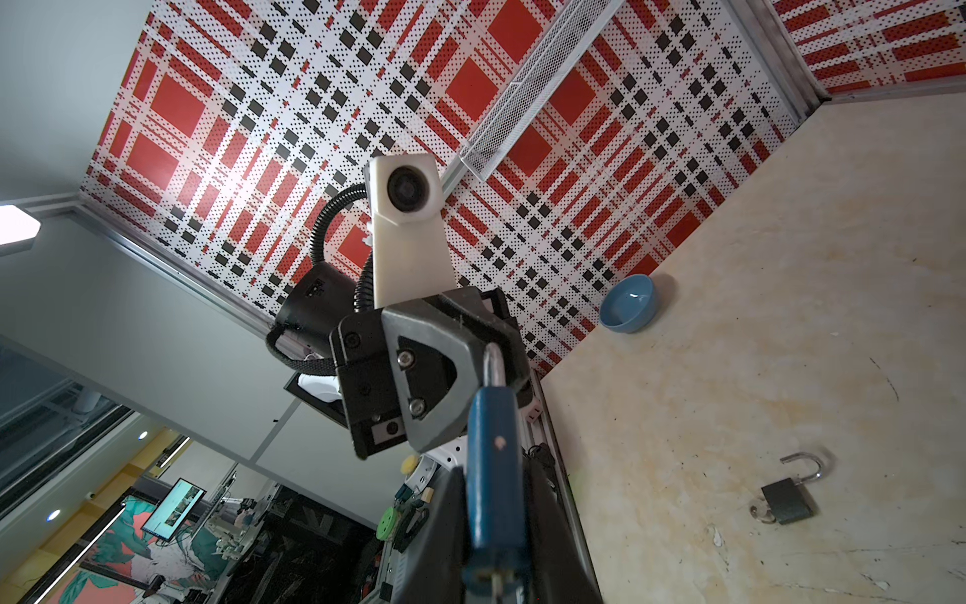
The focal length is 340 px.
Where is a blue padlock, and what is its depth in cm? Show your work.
Pixel: (493, 459)
Edge pixels: (465, 473), (522, 473)
Size in pixels = 522 - 465 = 57 px
Actual size ≈ 1.3 cm
Distance from the camera = focal length * actual size / size in pixels = 340 * 1.3 / 57 = 7.8 cm
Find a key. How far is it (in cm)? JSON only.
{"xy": [497, 578], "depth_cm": 6.7}
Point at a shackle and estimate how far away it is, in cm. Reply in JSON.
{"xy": [493, 365], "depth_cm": 10.3}
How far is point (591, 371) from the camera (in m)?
0.662
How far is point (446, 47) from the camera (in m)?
0.585
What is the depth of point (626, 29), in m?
0.592
